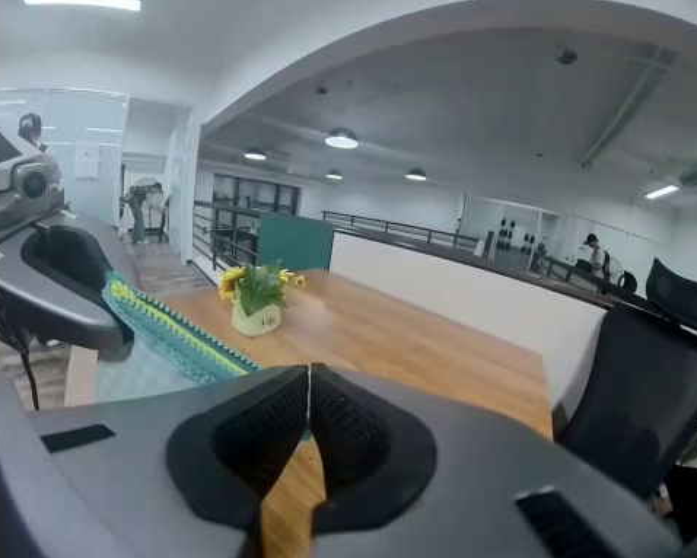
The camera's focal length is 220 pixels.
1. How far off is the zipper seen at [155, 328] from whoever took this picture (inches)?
about 3.1 in
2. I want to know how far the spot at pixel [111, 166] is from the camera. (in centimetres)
about 157.4 cm
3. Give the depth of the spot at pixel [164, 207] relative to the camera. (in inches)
about 115.1 in
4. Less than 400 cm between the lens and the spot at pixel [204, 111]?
yep
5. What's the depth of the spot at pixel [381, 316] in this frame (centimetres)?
about 73.0 cm
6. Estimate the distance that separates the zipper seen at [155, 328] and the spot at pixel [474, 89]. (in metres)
about 3.997 m
